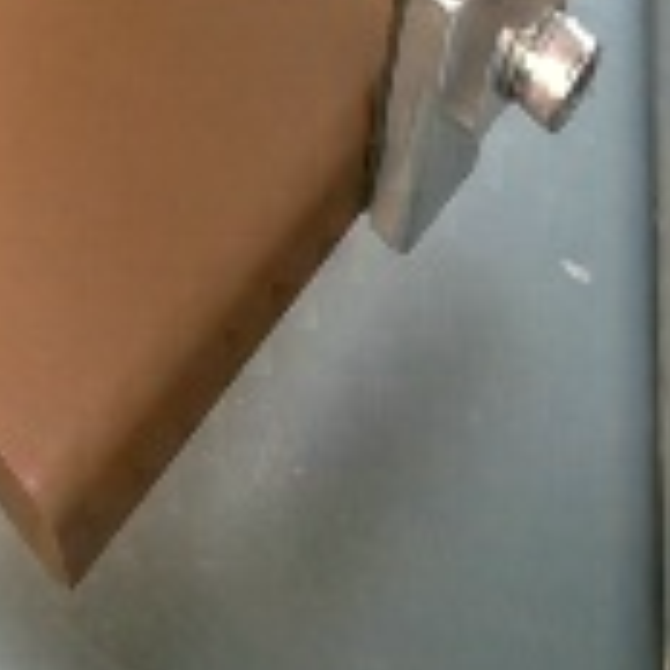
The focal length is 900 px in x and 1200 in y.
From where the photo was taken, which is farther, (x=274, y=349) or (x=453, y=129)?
(x=274, y=349)

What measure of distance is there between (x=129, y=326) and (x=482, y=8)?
2.04 inches

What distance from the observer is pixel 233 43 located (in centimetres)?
12.7

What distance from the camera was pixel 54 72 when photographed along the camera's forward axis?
0.395 feet

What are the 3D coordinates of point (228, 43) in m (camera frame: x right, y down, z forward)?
(-0.015, -0.031, 0.127)

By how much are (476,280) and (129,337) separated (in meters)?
0.158

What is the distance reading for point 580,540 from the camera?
229 millimetres

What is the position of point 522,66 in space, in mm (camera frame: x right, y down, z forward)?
(23, -26, 116)

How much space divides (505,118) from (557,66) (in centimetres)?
16.5

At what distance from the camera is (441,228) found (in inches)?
10.12

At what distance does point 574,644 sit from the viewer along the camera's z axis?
0.720 feet

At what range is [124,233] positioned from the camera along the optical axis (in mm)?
113

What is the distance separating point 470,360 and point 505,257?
2.8cm

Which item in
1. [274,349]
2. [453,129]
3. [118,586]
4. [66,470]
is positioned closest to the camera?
[66,470]

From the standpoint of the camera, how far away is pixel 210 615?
20.7cm

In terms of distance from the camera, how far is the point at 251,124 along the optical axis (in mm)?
122

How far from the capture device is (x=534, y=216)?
263mm

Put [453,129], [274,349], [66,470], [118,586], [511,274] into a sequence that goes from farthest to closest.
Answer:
[511,274] > [274,349] > [118,586] > [453,129] > [66,470]

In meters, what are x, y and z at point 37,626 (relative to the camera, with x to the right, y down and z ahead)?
(-0.066, 0.049, 0.199)

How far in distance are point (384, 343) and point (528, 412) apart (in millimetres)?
38

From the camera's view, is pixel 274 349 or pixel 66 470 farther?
pixel 274 349

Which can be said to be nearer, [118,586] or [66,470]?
[66,470]
